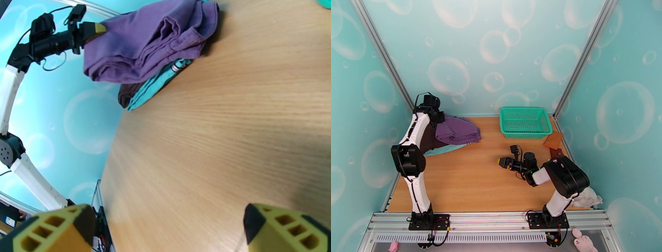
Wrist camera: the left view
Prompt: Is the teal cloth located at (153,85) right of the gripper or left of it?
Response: left

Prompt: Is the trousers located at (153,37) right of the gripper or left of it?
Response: left

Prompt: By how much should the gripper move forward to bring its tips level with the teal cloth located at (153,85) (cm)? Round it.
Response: About 32 centimetres, forward only.

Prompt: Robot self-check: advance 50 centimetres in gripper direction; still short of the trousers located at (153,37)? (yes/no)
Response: no

